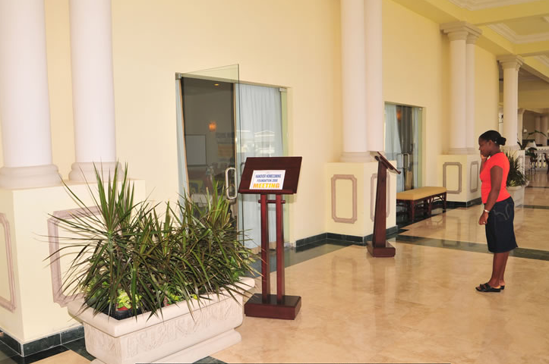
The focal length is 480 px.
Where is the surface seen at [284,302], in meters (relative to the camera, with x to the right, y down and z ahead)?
(0.08, 1.02, 4.02)

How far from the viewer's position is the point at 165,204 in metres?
4.97

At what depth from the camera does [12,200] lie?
3.31 m

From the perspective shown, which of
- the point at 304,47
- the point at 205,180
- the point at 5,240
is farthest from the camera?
the point at 304,47

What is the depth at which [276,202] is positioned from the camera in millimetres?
3918

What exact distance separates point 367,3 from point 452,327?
17.6ft

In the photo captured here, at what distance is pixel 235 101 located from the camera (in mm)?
5114

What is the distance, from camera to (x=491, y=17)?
1049cm

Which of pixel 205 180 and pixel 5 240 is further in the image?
pixel 205 180

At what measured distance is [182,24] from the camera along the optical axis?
5127mm

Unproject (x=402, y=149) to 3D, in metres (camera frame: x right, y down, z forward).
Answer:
(2.64, -0.68, 9.85)

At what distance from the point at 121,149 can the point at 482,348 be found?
3516mm

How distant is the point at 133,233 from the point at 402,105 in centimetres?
781

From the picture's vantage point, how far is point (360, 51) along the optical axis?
278 inches

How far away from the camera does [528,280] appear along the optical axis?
16.1 feet

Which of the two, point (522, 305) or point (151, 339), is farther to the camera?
point (522, 305)

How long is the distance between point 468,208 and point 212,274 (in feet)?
28.0

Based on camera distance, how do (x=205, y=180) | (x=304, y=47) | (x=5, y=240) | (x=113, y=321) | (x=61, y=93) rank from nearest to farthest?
(x=113, y=321)
(x=5, y=240)
(x=61, y=93)
(x=205, y=180)
(x=304, y=47)

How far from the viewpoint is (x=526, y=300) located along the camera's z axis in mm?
4313

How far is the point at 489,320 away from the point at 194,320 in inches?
93.4

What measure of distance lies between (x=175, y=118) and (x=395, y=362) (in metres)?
3.26

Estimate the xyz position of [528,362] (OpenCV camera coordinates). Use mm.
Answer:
(1658, 1180, 3101)
